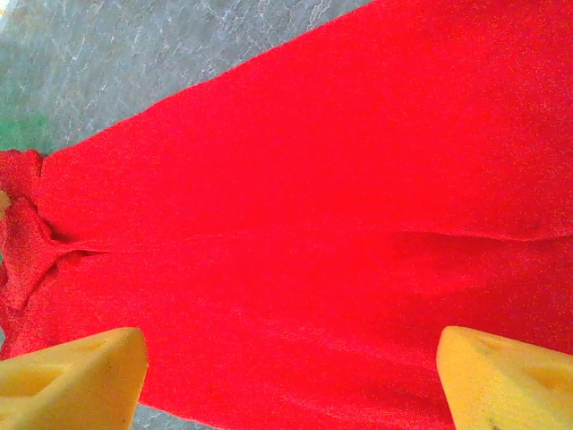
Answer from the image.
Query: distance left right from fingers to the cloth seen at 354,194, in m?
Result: 0.031 right
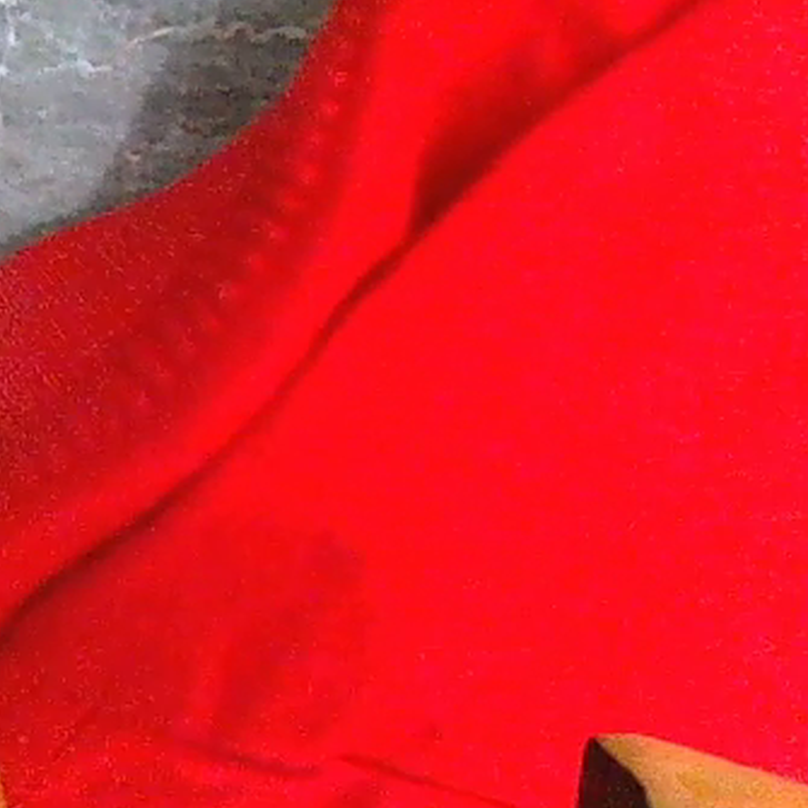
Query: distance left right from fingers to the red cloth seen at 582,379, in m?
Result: 0.035 right
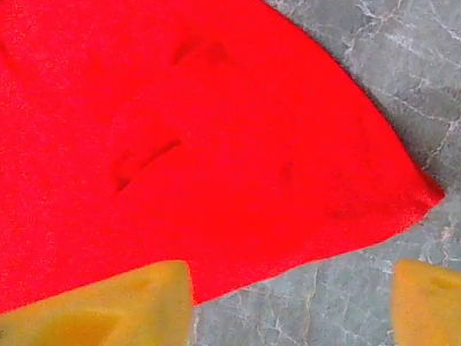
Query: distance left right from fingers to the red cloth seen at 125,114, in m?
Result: 0.068 left
